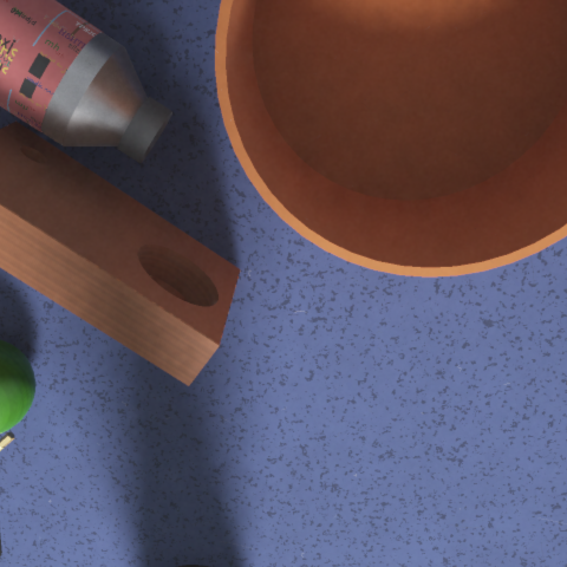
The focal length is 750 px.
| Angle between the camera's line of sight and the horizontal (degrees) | 67 |
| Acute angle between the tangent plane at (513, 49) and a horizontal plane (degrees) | 0 |
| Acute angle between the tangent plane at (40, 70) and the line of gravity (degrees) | 80 |
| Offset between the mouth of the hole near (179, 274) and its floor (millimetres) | 18 |
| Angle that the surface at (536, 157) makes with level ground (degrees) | 88 |
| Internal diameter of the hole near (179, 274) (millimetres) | 46 |
